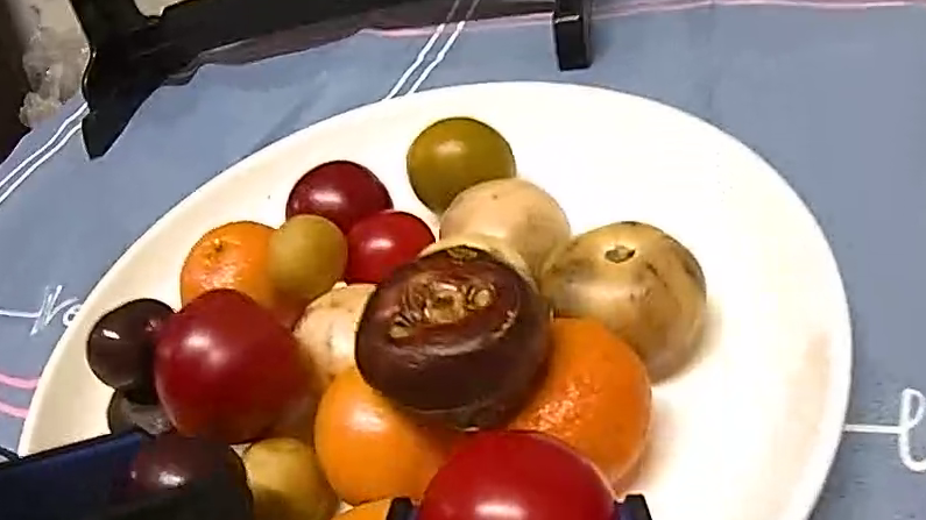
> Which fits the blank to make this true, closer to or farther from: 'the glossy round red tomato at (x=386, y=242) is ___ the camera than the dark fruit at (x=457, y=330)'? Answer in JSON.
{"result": "farther from"}
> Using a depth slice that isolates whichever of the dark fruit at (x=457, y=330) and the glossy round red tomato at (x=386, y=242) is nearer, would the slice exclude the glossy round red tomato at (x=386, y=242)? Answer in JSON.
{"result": "yes"}
